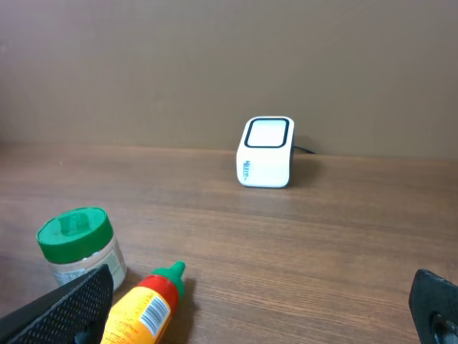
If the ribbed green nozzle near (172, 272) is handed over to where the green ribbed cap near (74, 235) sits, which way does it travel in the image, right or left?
left
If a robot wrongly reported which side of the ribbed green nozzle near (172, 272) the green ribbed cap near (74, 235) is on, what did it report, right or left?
right
